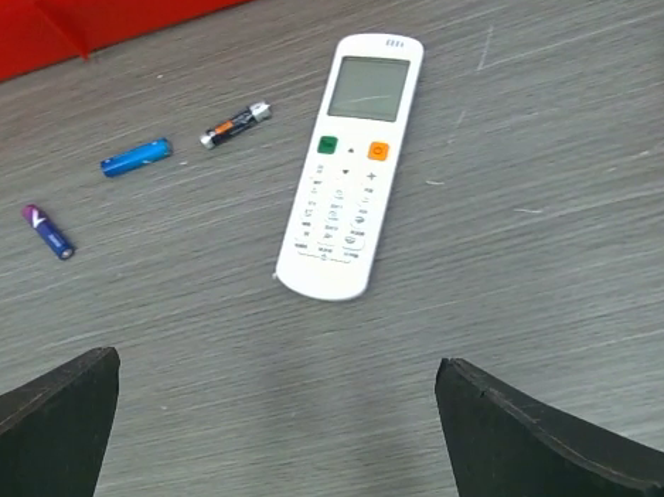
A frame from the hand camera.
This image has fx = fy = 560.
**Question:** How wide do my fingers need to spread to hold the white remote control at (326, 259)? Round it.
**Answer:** About 4cm

